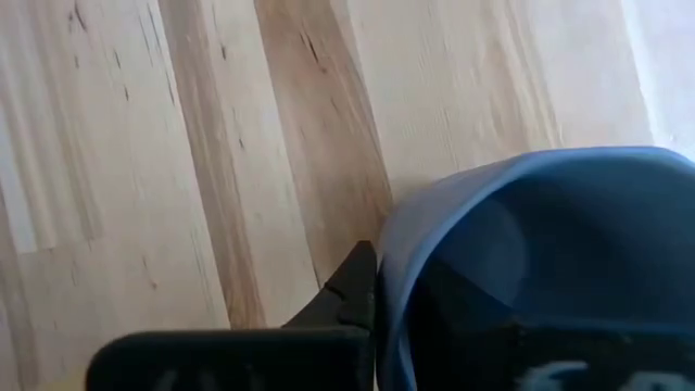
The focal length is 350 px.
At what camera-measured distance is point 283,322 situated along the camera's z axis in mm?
164

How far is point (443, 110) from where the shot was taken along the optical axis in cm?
16.9

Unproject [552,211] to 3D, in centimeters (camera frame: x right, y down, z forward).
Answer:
(7.6, 0.6, 13.5)

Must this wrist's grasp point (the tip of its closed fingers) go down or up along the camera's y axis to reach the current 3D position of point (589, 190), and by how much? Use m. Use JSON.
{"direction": "up", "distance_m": 0.020}

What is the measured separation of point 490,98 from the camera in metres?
0.171

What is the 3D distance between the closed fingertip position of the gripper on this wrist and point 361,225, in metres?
0.058

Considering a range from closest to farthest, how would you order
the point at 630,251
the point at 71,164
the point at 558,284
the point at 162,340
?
1. the point at 162,340
2. the point at 630,251
3. the point at 558,284
4. the point at 71,164

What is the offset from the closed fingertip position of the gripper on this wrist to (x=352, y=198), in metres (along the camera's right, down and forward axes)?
(-0.011, -0.018, 0.058)

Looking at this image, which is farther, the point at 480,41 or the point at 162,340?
the point at 480,41

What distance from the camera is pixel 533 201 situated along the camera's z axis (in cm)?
13.9

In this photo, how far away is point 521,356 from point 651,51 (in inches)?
8.23

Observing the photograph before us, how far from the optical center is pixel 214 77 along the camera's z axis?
0.540 feet

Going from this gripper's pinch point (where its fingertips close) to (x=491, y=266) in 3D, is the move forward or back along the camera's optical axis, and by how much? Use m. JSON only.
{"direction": "forward", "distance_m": 0.042}

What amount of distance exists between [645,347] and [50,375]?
219mm

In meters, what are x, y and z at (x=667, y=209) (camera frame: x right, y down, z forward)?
(0.092, 0.004, 0.102)

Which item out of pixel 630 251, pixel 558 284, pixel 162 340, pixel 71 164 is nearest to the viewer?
pixel 162 340

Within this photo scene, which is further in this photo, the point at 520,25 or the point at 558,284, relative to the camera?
the point at 520,25

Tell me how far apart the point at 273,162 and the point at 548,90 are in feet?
0.455

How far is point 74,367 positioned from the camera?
6.28 inches

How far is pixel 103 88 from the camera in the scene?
0.162 m

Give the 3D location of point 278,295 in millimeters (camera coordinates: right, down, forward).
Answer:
(-35, 47, 164)

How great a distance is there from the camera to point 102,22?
0.533 feet

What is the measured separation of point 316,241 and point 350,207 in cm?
2.2

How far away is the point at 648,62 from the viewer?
0.175m

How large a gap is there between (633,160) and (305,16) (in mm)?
144

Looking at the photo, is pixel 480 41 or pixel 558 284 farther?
pixel 480 41

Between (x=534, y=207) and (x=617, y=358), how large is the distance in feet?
0.378
